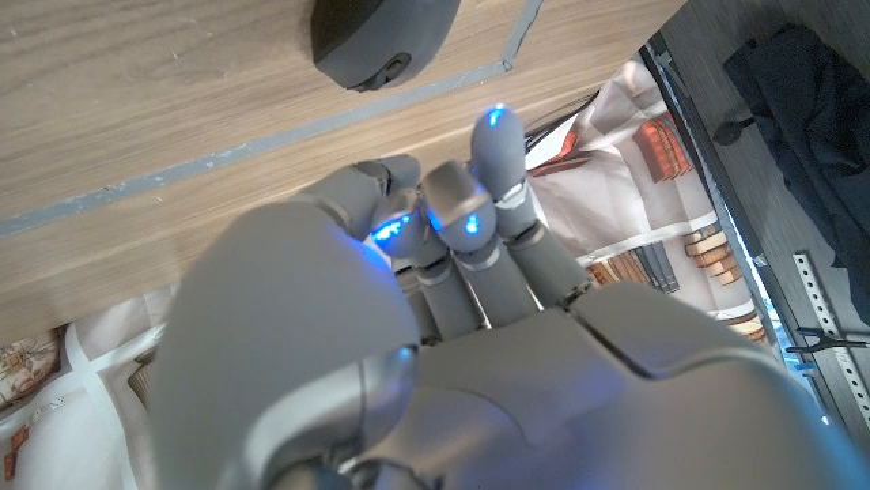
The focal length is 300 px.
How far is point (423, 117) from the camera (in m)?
0.32
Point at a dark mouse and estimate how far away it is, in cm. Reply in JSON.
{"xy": [378, 36], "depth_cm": 15.3}
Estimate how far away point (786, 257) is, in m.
1.21
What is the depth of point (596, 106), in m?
0.52
